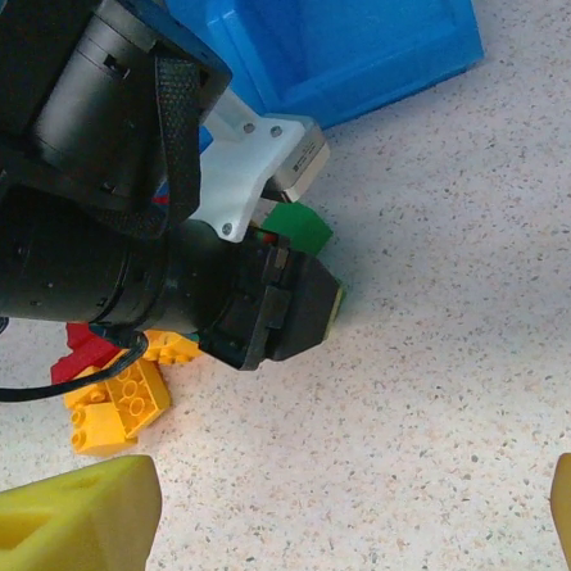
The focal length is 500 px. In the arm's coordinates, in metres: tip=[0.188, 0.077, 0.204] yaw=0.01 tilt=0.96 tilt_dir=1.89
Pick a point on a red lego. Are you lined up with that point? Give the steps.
Red lego: at (78, 357)
Where the gripper would land if it went straight down: (503, 510)
Gap right in the picture ≈ -0.295 m
Gap up in the picture ≈ 0.110 m
Picture right, in the arm's axes = (cos(yaw), sin(yaw)) = (cos(0.01), sin(0.01)) = (1.000, 0.010)
Picture up, in the arm's axes = (-sin(yaw), cos(yaw)) = (-0.010, 1.000)
Move = gap right × picture right + gap up × picture up = -0.295 × (1.000, 0.010) + 0.110 × (-0.010, 1.000) = (-0.296, 0.107) m
Target = tip + move = (0.188, 0.077) + (-0.296, 0.107) = (-0.108, 0.184) m
Length of the move = √((-0.296)² + 0.107²) = 0.315 m
Lined up (within 0.02 m)? 0.315 ≥ 0.02, so no
